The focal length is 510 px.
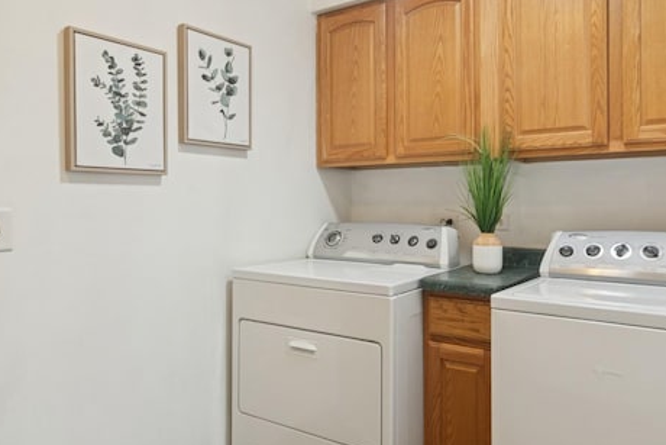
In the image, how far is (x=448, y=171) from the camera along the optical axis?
8.03 ft

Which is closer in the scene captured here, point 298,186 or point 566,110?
point 566,110

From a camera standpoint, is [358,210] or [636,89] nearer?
[636,89]

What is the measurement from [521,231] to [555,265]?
39cm

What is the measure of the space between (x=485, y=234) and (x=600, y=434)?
2.78ft

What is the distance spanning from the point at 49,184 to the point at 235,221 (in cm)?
74

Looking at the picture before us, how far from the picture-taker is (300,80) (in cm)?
246

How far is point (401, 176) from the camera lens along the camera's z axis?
2616 millimetres

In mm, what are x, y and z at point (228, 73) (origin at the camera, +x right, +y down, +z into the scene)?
(-421, -603, 2068)

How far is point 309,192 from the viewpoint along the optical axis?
2.53m

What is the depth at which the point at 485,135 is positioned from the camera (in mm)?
2022

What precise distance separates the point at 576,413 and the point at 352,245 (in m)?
1.23

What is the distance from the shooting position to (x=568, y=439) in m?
1.41

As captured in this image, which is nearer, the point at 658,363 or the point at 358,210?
the point at 658,363

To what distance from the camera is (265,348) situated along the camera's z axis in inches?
78.5

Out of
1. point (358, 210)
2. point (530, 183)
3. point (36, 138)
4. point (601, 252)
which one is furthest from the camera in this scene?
point (358, 210)

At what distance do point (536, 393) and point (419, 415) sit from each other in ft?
1.60

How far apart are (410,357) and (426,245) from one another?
22.2 inches

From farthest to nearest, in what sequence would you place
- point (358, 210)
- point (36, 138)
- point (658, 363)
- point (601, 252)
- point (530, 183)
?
1. point (358, 210)
2. point (530, 183)
3. point (601, 252)
4. point (36, 138)
5. point (658, 363)

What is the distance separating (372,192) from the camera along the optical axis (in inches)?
107

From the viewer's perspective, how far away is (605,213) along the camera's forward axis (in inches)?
80.5

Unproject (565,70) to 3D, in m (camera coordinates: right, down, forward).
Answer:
(0.87, -0.57, 1.86)

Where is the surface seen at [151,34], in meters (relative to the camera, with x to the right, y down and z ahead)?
(-0.64, -0.66, 1.82)
